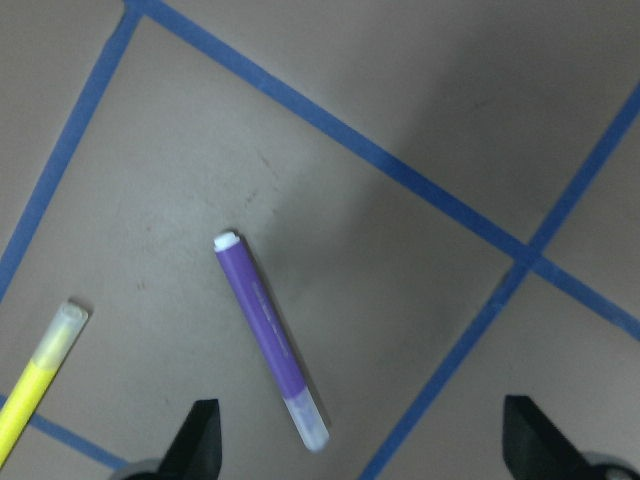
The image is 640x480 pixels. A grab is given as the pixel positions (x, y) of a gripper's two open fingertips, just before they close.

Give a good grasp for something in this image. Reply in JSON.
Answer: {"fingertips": [[244, 354], [306, 332]]}

